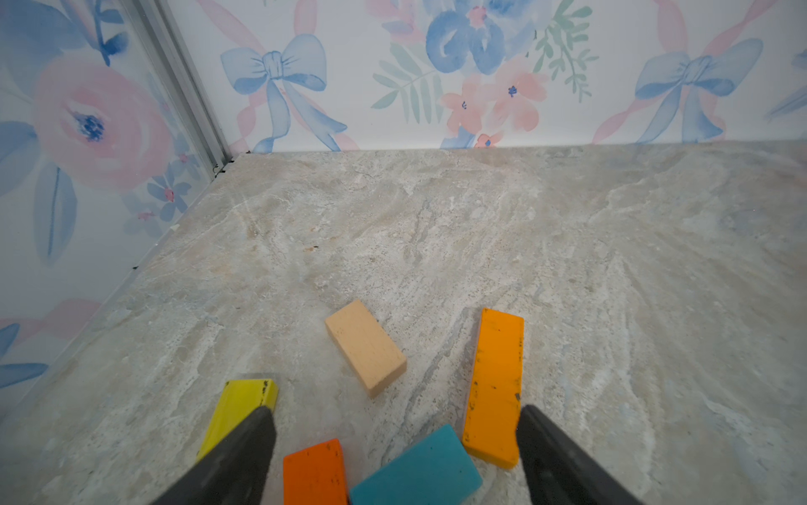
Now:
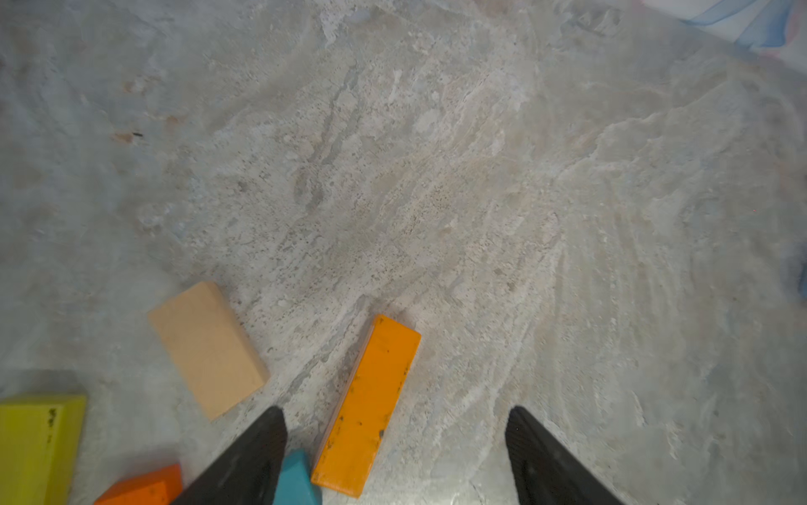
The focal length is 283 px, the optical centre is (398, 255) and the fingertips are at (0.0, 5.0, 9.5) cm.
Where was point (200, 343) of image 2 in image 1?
[358, 334]
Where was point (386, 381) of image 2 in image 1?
[506, 352]
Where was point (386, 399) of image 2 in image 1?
[511, 366]
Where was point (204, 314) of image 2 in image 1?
[359, 316]
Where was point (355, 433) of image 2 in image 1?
[492, 396]
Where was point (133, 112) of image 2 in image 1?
[314, 238]
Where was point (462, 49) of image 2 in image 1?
[486, 181]
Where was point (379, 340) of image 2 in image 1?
[488, 323]
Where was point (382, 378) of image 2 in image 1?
[501, 350]
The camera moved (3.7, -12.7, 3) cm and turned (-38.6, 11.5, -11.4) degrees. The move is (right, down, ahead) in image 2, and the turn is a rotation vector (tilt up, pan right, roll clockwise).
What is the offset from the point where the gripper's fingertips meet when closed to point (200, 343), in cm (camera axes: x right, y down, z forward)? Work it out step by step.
Same point in image 1: (358, 334)
Lens distortion: small
Corrected for the turn = (358, 334) rotated by (38.6, -11.5, 11.4) degrees = (296, 117)
Disparity in y = 117 - 343 = -226 px
Pixels from centre = 117 - 255 = -138 px
Depth = (focal length * move down - pixels from centre * move ahead) / disparity = (283 * (-12.7) - (-138) * 3) / (-226) = (-3594.1 - (-414)) / (-226) = -3180.1 / (-226) = 14.1 cm
Right of the camera ~ -9.9 cm
Down from the camera ~ 4.1 cm
Offset = (right, down, depth) - fingertips = (-9.9, 4.1, 14.1) - (0.0, 5.0, 9.5) = (-9.9, -0.9, 4.6) cm
Between the fingers? no
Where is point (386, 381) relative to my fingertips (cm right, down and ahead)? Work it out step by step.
Same point in image 1: (506, 352)
Lens distortion: small
Corrected for the turn = (506, 352) rotated by (38.6, -11.5, 11.4) degrees = (442, 168)
Disparity in y = 168 - 381 = -213 px
Pixels from centre = 168 - 255 = -87 px
Depth = (focal length * move down - pixels from centre * move ahead) / disparity = (283 * (-12.7) - (-87) * 3) / (-213) = (-3594.1 - (-261)) / (-213) = -3333.1 / (-213) = 15.6 cm
Right of the camera ~ -0.6 cm
Down from the camera ~ 6.5 cm
Offset = (right, down, depth) - fingertips = (-0.6, 6.5, 15.6) - (0.0, 5.0, 9.5) = (-0.6, 1.5, 6.1) cm
Between the fingers? no
